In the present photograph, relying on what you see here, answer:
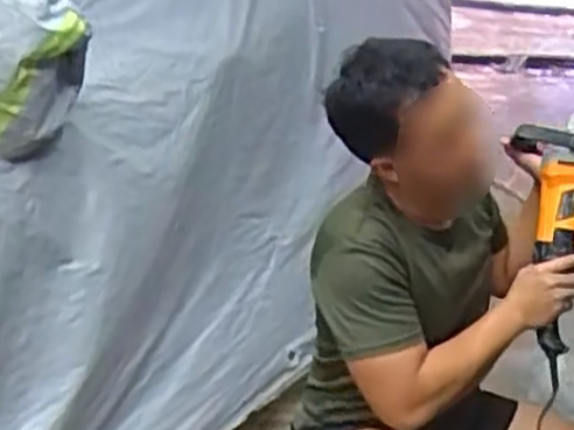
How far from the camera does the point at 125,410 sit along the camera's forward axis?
5.493 ft

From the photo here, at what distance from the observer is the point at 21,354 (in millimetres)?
1486

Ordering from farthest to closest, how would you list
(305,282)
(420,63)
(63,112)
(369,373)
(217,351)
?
(305,282)
(217,351)
(63,112)
(369,373)
(420,63)

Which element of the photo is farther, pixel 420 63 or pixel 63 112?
pixel 63 112

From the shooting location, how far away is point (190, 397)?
187.8 cm

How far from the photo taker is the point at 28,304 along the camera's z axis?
59.18 inches

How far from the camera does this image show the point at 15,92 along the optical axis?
1403 mm

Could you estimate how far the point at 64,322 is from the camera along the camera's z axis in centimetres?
155.2

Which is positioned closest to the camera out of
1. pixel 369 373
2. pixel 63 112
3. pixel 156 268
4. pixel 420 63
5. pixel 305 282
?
pixel 420 63

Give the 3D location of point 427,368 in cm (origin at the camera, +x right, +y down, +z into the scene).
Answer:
(21.5, 23.5, 138.1)

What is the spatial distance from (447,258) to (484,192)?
128 millimetres

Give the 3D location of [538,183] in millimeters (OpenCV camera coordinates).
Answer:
(404, -51, 1446)

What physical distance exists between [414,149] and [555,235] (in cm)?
30.1

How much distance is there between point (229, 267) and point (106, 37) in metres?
0.545

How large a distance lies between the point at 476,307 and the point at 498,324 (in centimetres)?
10.2

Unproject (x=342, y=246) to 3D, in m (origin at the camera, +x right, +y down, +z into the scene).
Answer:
(0.081, 0.046, 1.338)

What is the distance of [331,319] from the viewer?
4.416 feet

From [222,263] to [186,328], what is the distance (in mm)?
161

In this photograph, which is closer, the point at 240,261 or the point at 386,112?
the point at 386,112

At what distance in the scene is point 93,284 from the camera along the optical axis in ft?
5.245

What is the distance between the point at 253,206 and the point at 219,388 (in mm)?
418

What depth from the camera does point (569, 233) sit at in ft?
4.708

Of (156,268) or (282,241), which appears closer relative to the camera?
(156,268)
